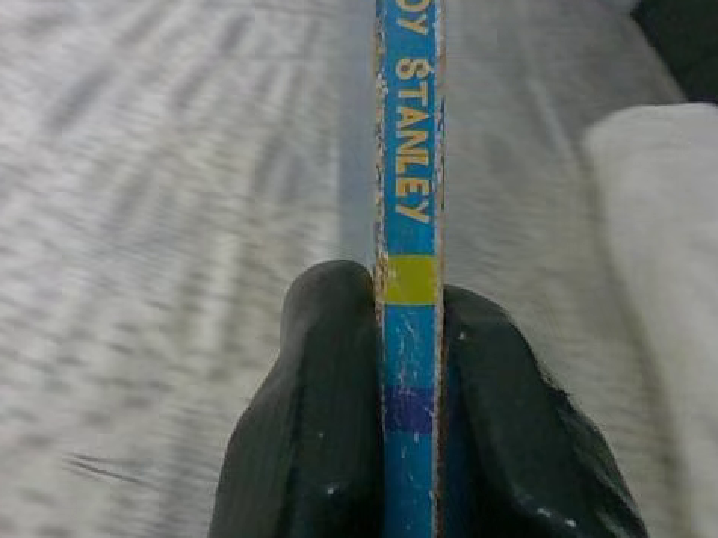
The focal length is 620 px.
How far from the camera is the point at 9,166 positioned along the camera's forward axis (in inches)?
14.71

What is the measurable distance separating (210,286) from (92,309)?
69 mm

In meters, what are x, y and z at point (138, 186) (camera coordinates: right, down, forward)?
(-0.145, -0.054, 0.404)

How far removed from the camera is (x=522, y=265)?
528mm

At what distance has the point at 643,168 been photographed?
592 millimetres

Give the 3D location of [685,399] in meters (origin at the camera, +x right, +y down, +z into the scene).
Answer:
(0.219, 0.088, 0.413)

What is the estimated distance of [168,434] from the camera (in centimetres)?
30.0

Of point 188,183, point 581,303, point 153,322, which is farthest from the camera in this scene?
point 581,303

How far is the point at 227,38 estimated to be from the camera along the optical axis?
579mm

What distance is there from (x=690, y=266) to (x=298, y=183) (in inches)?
12.11

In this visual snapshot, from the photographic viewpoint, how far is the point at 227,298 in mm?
371

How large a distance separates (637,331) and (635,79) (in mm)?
633

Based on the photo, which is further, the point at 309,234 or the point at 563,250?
the point at 563,250

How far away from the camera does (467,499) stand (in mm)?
62

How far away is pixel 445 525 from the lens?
0.220 feet

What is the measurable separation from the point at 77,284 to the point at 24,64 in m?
0.21

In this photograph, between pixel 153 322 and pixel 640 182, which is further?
pixel 640 182

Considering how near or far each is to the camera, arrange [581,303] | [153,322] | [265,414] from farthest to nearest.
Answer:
[581,303]
[153,322]
[265,414]

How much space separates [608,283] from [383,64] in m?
0.54

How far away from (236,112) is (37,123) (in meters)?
0.15

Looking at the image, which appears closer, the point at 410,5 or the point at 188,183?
the point at 410,5

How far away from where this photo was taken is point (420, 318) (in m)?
0.07

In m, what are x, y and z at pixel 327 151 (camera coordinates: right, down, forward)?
(-0.027, -0.098, 0.518)
